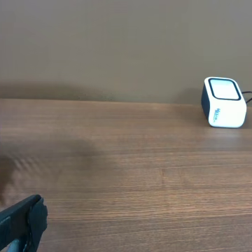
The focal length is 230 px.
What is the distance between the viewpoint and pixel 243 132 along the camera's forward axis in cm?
49.8

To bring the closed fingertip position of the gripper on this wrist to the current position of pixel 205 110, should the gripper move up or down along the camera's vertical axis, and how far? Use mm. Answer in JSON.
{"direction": "up", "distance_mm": 72}

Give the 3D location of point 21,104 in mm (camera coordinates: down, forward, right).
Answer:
(-52, 600, -252)

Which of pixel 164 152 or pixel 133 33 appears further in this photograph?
pixel 133 33

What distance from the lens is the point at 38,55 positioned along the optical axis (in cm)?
59.5

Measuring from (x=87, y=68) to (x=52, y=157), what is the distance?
28.0cm

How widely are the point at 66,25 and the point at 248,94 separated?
0.523 metres

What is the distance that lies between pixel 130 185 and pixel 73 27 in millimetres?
409

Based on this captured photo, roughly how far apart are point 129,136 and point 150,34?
0.269m

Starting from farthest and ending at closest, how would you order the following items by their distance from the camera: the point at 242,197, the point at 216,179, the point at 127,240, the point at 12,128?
1. the point at 12,128
2. the point at 216,179
3. the point at 242,197
4. the point at 127,240

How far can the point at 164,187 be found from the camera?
35.0 cm

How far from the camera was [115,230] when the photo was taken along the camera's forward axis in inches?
11.27

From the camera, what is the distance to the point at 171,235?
27.7 centimetres

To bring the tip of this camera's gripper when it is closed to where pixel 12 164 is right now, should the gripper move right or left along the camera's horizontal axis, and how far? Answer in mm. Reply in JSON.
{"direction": "left", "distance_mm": 197}

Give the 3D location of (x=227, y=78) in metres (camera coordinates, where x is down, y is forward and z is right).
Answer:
(-0.123, 0.557, 0.261)

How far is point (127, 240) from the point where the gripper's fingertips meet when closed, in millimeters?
207

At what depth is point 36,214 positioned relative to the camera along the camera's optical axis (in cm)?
9.5

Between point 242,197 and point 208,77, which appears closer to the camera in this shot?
point 242,197

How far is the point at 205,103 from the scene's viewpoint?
54.9cm

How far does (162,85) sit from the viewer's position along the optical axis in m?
0.625

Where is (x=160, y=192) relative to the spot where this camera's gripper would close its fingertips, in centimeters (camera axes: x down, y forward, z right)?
(6.7, 24.7, 4.0)

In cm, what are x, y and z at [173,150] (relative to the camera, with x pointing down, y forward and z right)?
(4.7, 43.5, 9.4)

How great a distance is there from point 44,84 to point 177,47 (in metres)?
0.360

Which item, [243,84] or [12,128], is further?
[243,84]

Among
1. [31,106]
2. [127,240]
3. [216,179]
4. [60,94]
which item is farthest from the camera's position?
[60,94]

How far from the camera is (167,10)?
1.752 ft

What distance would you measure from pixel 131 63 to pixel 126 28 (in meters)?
0.087
